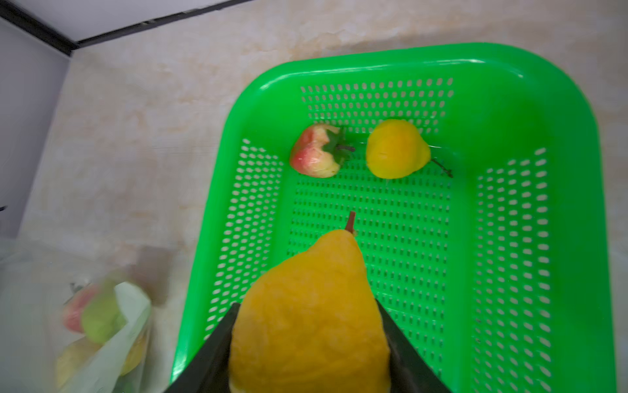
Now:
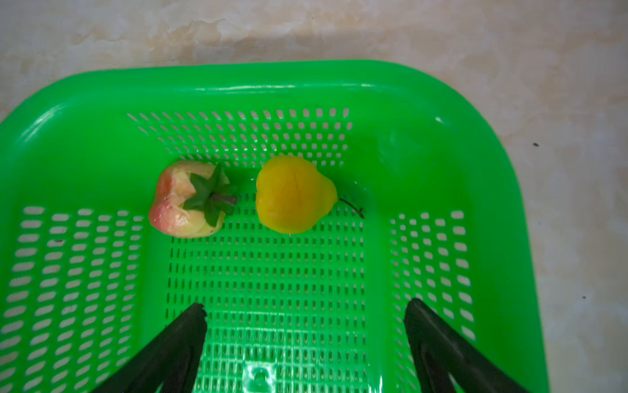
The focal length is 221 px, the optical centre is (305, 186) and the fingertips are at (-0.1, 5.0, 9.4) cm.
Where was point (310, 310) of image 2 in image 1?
[398, 245]
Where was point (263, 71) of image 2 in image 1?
[395, 55]
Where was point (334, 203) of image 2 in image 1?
[427, 161]
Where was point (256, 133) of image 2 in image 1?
[376, 101]
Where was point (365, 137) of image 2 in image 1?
[461, 104]
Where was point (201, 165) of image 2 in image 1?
[331, 126]
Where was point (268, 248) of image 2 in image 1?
[368, 195]
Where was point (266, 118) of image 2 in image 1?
[388, 88]
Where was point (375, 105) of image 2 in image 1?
[474, 75]
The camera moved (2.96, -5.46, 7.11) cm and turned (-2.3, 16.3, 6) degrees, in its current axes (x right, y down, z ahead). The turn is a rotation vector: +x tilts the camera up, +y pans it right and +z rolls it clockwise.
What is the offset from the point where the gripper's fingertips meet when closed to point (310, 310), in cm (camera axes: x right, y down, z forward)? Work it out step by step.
Match in image 1: (398, 245)
Lens distortion: small
Corrected for the turn = (398, 245) rotated by (2.3, -16.3, -6) degrees = (334, 225)
Disparity in y = 225 - 310 = -85 px
Pixels from centre = 225 - 186 = 39 px
Depth = (focal length * move down - pixels from centre * move ahead) / disparity = (221 * (-5.46) - 39 * 7.11) / (-85) = (-1206.66 - 277.29) / (-85) = -1483.95 / (-85) = 17.5 cm
Right of the camera: about 0.4 cm
Down from the camera: about 9.2 cm
Offset = (right, down, depth) - fingertips = (0.4, 9.2, 17.5) - (-0.1, 5.0, 9.4) = (0.5, 4.2, 8.1) cm
Would closing now pinch that exact spot? no
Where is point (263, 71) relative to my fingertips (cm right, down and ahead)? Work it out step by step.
Match in image 1: (395, 55)
Lens distortion: small
Corrected for the turn = (395, 55) rotated by (2.3, -16.3, -6) degrees = (315, 46)
Disparity in x = 315 - 263 = 52 px
Pixels from centre = 315 - 305 = 10 px
Depth = (focal length * move right - pixels from centre * move ahead) / disparity = (221 * 2.96 - 10 * 7.11) / 52 = (654.16 - 71.1) / 52 = 583.06 / 52 = 11.2 cm
Right of the camera: about -2.1 cm
Down from the camera: about -5.4 cm
Offset = (right, down, depth) - fingertips = (-2.1, -5.4, 11.2) - (-0.1, 5.0, 9.4) = (-2.0, -10.4, 1.8) cm
Would closing now pinch that exact spot? no
